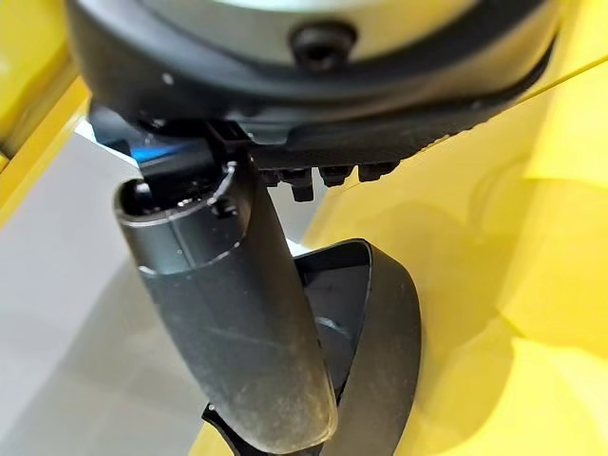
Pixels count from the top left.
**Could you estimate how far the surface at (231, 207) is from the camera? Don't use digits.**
Two inches.

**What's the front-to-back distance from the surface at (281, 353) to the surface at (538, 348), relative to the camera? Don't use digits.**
Two inches.

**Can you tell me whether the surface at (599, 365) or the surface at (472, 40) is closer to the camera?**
The surface at (472, 40).

